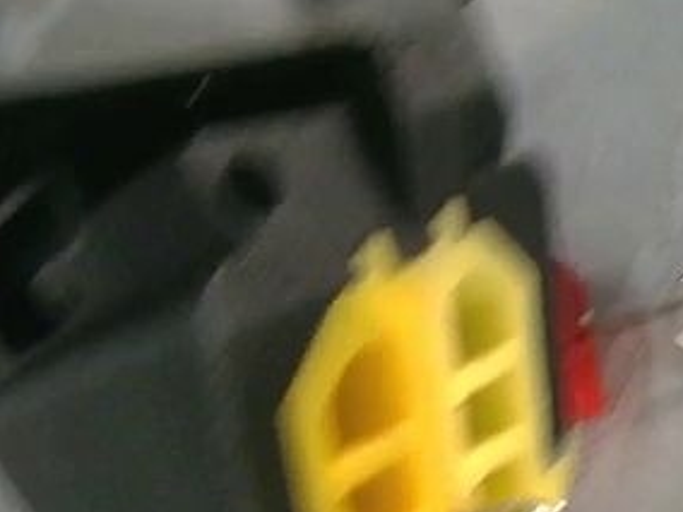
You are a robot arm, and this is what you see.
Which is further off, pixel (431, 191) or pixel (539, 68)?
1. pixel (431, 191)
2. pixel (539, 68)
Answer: 2. pixel (539, 68)
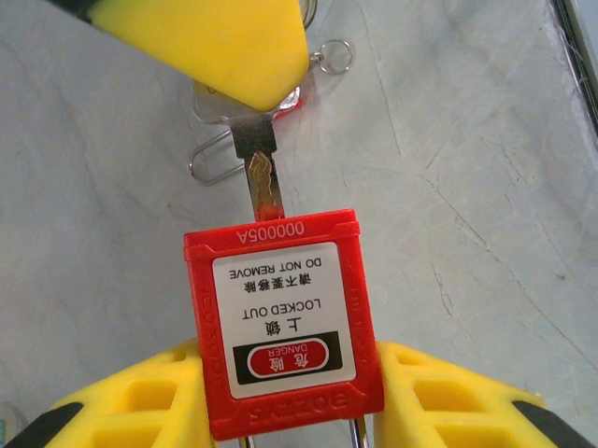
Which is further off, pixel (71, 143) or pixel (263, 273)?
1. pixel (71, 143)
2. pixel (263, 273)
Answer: 1. pixel (71, 143)
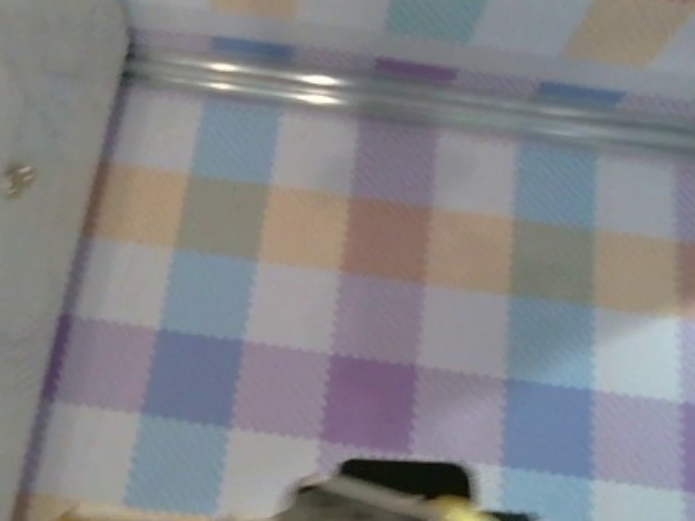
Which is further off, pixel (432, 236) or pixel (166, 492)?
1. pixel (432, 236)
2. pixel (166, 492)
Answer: 1. pixel (432, 236)
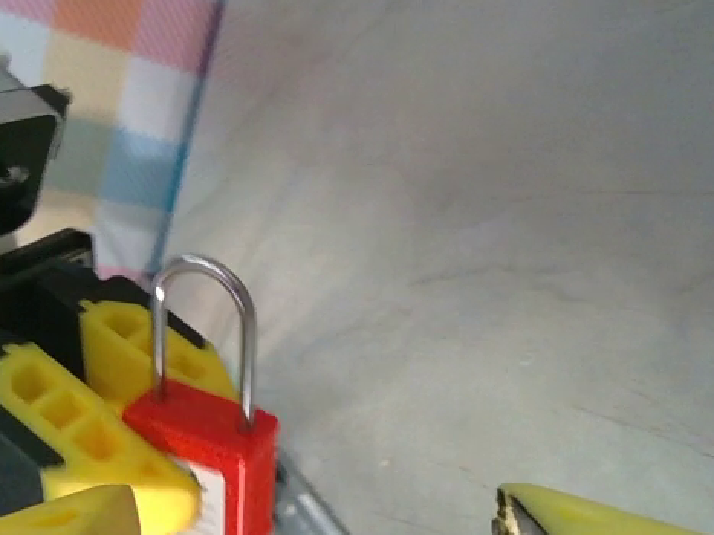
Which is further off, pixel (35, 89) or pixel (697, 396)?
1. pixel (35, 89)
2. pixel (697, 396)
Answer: 2. pixel (697, 396)
